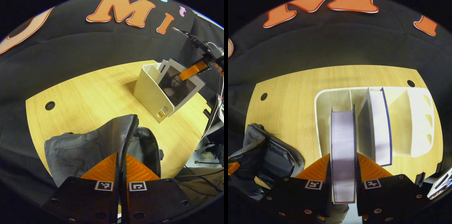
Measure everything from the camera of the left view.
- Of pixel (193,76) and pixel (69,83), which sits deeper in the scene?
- pixel (69,83)
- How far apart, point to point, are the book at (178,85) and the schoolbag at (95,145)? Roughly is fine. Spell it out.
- sixteen inches
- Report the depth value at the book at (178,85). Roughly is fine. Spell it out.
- twelve inches
